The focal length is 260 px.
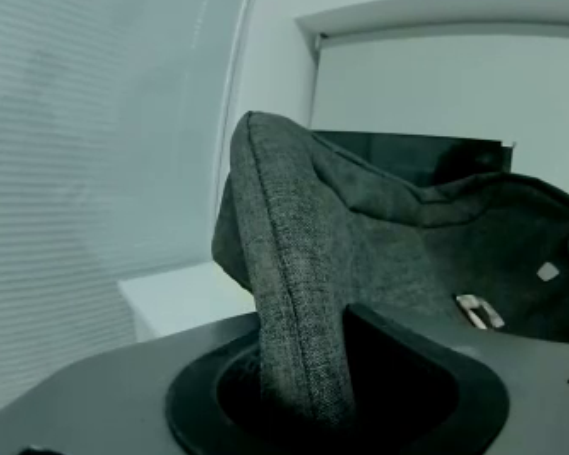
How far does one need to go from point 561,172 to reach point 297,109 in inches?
40.38

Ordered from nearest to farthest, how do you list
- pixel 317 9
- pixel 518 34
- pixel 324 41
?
pixel 518 34, pixel 317 9, pixel 324 41

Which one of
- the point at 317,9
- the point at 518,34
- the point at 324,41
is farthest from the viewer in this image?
the point at 324,41

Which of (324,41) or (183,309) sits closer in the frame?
(183,309)

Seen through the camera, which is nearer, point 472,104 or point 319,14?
point 472,104

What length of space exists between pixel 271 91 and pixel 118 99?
0.558m

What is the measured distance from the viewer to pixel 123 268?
0.711 m

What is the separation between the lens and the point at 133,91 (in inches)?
23.25

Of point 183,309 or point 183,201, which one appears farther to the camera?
point 183,201

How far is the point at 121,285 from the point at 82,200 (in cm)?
24.8

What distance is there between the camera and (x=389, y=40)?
31.18 inches

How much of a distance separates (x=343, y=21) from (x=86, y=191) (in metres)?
1.090

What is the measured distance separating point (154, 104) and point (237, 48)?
0.367 m

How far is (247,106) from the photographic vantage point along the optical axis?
858mm

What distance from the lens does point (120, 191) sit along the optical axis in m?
0.653

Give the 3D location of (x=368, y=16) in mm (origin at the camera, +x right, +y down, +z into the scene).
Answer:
(311, -816, 752)

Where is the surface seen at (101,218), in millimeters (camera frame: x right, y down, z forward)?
(-489, -7, 634)

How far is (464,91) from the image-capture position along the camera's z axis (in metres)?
0.666

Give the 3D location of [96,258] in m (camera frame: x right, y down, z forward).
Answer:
(-0.510, 0.098, 0.646)

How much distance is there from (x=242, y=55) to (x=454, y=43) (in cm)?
78.0

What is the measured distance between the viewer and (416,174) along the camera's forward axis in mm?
524

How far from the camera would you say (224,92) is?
792 mm

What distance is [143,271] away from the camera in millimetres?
759
